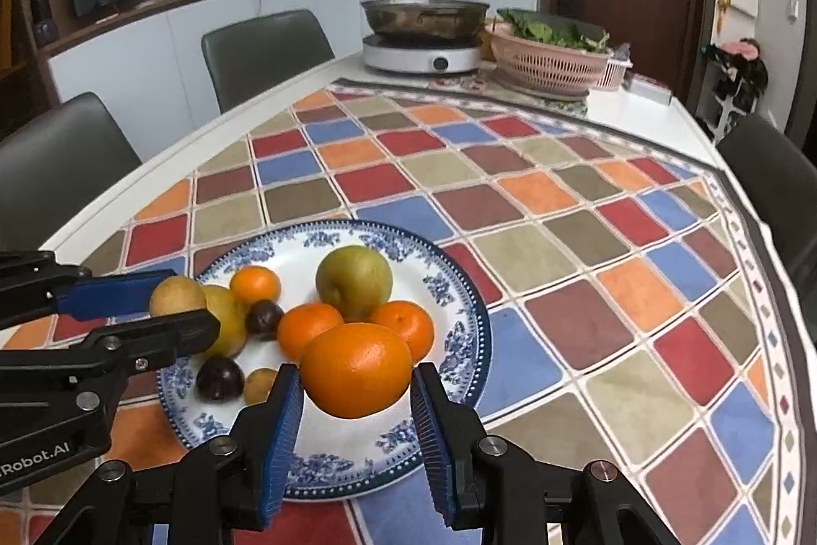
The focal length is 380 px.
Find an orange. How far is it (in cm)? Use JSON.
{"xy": [407, 319], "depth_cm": 20.6}
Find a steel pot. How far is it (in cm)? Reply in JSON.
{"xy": [424, 19], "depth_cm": 54.9}
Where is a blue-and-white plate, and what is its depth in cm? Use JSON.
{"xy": [342, 458], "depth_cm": 17.6}
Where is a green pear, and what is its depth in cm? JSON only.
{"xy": [356, 273], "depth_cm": 22.4}
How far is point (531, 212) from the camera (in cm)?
32.5
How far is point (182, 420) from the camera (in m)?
0.19
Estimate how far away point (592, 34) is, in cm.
83.7
